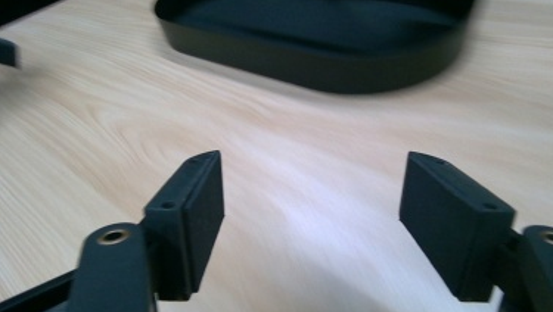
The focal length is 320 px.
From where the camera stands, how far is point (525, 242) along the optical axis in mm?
63

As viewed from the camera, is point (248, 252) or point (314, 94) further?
point (314, 94)

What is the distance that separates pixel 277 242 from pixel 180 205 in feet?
0.282

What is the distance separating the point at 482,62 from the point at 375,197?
13.7 centimetres

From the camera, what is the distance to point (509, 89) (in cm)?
19.0

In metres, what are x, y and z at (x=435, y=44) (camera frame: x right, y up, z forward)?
(0.094, 0.066, 0.187)

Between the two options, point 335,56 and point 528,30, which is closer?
point 335,56

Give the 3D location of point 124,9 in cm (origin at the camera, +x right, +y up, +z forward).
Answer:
(-19.3, 18.7, 41.6)

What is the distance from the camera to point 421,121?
0.605 ft

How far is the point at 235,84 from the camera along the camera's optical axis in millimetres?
248

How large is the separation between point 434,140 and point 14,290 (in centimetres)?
22.6

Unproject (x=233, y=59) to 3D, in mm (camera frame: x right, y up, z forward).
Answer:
(-34, 76, 257)

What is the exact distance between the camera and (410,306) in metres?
0.118

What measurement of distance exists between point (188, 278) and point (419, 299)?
0.093 metres

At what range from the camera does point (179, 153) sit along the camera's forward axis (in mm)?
204

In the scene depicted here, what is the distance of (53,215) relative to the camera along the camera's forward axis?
18.6 centimetres

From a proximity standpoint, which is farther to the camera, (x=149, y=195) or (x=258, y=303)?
(x=149, y=195)

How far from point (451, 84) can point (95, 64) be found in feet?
1.038

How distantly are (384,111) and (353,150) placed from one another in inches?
1.52

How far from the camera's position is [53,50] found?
364 millimetres

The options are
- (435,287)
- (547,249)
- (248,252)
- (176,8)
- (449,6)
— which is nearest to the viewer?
(547,249)

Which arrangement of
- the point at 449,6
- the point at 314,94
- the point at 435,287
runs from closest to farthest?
1. the point at 435,287
2. the point at 314,94
3. the point at 449,6

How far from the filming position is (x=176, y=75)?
27.4 cm
